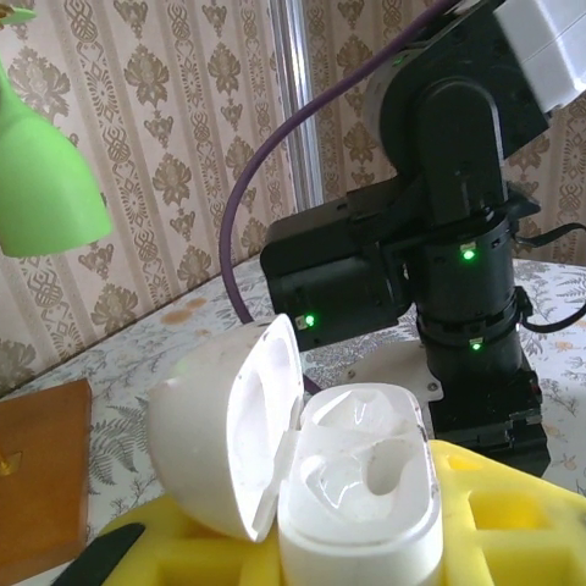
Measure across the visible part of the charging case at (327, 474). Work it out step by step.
Physical size ≈ 3.9 cm
Opposite edges: (169, 378), (442, 544)
Size in the image = sqrt((442 - 169)^2 + (544 - 378)^2) = 320 px
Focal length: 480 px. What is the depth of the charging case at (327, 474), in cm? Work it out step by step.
Distance from the camera = focal length * physical size / size in the image = 480 * 3.9 / 320 = 5.8 cm
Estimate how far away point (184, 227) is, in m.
0.700
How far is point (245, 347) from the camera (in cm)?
6.8
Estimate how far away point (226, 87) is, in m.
0.727
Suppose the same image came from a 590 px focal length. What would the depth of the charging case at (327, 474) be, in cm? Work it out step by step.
Distance from the camera = focal length * physical size / size in the image = 590 * 3.9 / 320 = 7.2 cm
